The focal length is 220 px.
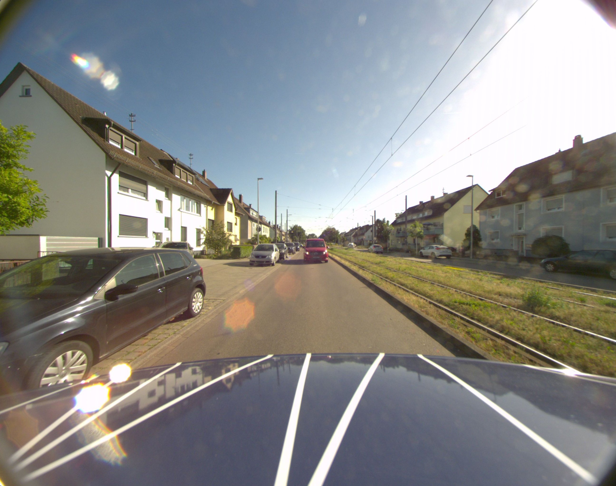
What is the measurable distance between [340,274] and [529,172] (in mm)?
30823

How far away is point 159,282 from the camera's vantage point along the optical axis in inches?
141

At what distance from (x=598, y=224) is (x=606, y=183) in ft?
10.2

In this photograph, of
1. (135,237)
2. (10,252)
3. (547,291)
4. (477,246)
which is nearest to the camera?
(547,291)

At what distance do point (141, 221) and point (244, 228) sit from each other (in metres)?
26.7

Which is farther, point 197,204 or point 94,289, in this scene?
point 197,204

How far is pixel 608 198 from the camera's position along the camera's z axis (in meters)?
16.8

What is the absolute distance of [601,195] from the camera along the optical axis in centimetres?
1699

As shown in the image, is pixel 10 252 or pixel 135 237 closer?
pixel 10 252

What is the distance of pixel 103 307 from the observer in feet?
8.29

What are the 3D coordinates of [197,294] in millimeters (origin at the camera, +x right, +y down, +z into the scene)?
(-2468, 1079, 4770)

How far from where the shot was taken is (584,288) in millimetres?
7933

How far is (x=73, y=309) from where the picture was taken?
7.72 ft

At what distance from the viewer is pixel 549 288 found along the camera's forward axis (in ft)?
25.1

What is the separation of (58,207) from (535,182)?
41.0 m

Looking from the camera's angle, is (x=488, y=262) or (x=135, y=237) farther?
(x=488, y=262)

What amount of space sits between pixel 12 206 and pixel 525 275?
19347 millimetres

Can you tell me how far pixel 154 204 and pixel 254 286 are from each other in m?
13.4

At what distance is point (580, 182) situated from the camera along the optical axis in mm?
18557

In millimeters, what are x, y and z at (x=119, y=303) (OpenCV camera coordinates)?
(-2281, 696, 2596)

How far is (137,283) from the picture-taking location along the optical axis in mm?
3232

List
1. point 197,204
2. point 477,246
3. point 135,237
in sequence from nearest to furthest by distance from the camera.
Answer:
point 135,237 < point 197,204 < point 477,246

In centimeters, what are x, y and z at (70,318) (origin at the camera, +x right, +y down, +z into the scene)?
(-252, 77, 228)
